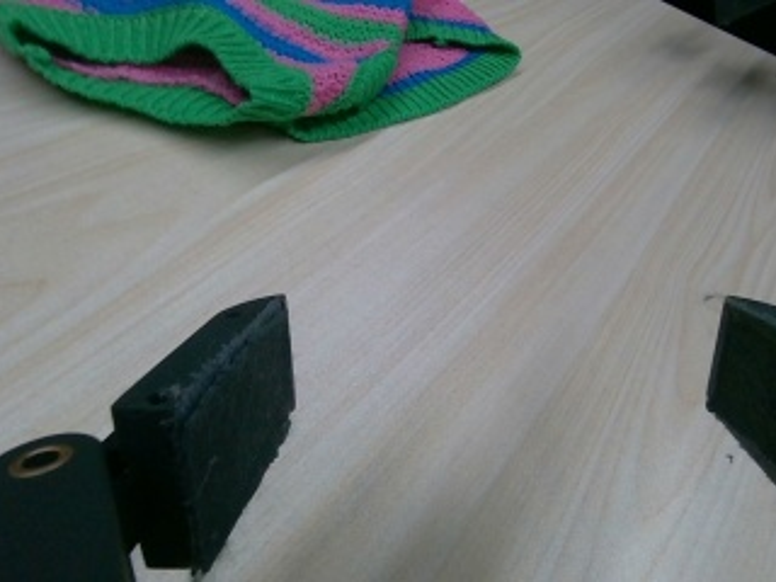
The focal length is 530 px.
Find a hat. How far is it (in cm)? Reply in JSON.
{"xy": [255, 61], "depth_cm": 19.7}
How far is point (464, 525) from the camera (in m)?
0.130
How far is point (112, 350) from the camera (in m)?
0.138
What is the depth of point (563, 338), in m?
0.175
